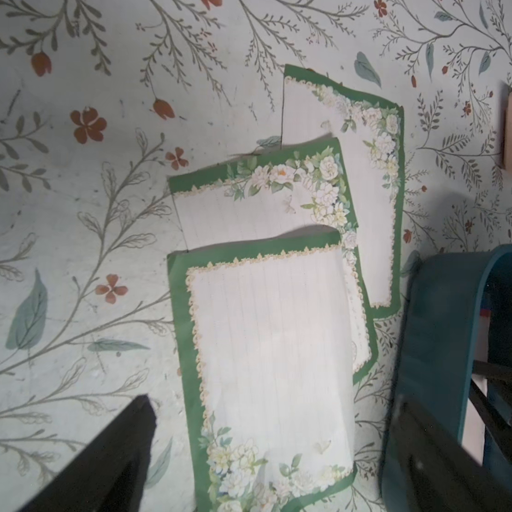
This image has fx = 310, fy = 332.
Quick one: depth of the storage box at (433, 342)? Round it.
Somewhere near 24 cm.
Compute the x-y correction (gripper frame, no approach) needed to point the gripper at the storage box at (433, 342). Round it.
To line the gripper up with the storage box at (433, 342) in its own frame, it should move 12 cm to the right and 9 cm down.
